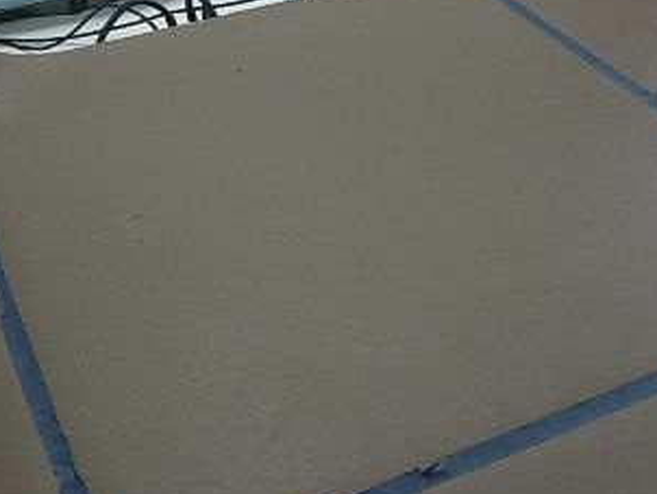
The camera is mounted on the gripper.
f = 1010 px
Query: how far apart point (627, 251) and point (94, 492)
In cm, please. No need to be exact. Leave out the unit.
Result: 28
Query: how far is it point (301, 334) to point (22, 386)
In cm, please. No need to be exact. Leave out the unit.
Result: 12
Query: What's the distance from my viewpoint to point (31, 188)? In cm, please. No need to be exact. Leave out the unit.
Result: 55
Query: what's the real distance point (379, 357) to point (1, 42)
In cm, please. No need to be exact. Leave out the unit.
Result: 57
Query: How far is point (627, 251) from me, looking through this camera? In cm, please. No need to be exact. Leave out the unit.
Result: 52
